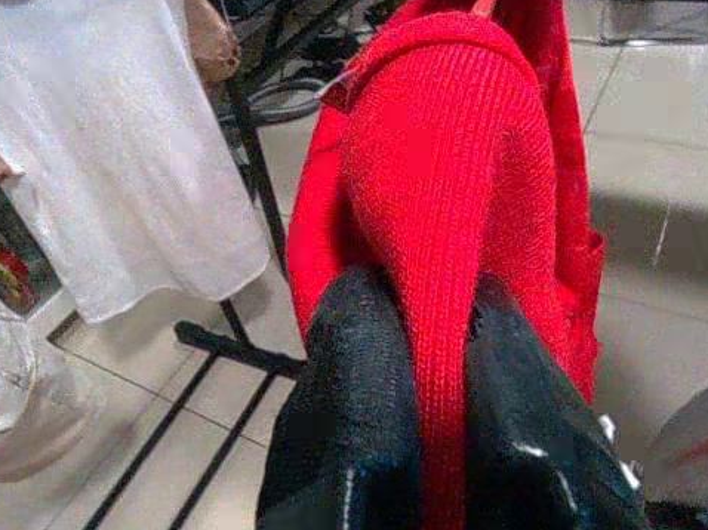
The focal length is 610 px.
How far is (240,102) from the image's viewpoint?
960 millimetres

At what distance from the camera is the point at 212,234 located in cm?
88.0

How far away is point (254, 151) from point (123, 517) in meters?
0.613

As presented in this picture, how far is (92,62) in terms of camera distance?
0.704m

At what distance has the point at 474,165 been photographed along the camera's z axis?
7.6 centimetres

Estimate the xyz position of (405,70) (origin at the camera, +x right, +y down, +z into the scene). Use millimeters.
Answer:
(7, -27, 83)

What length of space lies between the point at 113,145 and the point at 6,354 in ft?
0.984

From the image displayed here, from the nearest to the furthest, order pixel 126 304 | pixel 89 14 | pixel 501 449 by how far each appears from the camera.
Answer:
pixel 501 449 < pixel 89 14 < pixel 126 304

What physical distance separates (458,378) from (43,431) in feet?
2.370

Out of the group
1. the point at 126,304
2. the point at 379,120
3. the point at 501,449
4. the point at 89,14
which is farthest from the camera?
the point at 126,304

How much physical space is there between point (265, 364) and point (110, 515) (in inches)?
12.95

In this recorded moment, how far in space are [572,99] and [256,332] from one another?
1.015 m

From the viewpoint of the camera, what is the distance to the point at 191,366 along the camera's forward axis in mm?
1097

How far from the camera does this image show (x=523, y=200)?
0.091m

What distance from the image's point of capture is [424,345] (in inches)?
2.64

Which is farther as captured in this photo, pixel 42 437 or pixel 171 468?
pixel 171 468

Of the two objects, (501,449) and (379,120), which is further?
(379,120)

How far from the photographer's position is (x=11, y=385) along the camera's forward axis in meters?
0.593

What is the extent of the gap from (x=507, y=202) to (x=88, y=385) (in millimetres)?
762

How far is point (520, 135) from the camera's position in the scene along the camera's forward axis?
8.4 cm

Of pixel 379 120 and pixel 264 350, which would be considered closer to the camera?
pixel 379 120

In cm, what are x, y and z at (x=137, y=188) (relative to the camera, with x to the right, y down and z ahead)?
(-28.9, -10.1, 80.4)

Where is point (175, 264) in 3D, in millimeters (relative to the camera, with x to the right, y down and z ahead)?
(-257, -1, 871)
